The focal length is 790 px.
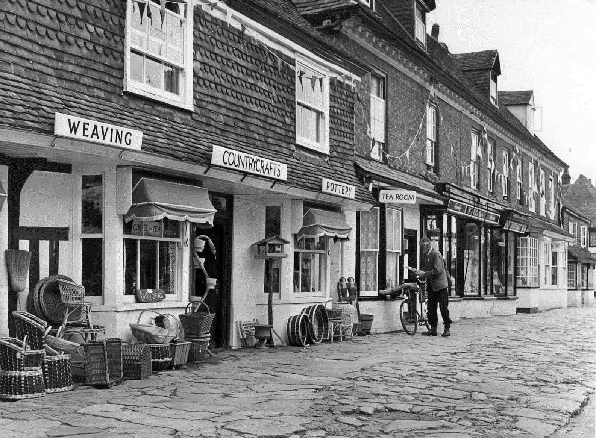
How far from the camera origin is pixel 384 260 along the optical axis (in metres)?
16.9

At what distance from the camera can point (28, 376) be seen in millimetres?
7492

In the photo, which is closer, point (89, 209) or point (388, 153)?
point (89, 209)

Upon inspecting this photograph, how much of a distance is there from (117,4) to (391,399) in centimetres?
556

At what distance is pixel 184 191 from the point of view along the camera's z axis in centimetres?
1019

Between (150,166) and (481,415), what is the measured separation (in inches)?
188

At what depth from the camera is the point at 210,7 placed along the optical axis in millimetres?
11117

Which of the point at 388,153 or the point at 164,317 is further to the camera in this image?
the point at 388,153

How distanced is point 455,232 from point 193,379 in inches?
572

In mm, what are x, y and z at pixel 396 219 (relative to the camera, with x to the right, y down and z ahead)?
(2193, 17, 17688)

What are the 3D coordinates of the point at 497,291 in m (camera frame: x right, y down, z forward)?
(6.62, 2.41, 26.38)

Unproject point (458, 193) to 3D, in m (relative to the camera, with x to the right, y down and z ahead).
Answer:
(4.19, -0.68, 20.75)

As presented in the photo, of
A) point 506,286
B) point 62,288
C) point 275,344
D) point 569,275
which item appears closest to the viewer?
point 62,288

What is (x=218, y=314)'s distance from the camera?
1212 centimetres

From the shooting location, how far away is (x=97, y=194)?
30.7 ft

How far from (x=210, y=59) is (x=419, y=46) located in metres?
10.8

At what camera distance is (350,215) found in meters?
15.9

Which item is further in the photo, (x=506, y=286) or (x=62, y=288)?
(x=506, y=286)

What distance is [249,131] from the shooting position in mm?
12039

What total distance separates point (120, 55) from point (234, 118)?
2.56 metres

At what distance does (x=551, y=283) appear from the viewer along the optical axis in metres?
34.5

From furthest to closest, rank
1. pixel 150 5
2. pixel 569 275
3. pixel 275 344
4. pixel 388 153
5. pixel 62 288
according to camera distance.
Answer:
1. pixel 569 275
2. pixel 388 153
3. pixel 275 344
4. pixel 150 5
5. pixel 62 288

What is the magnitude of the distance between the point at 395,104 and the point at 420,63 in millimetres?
1582
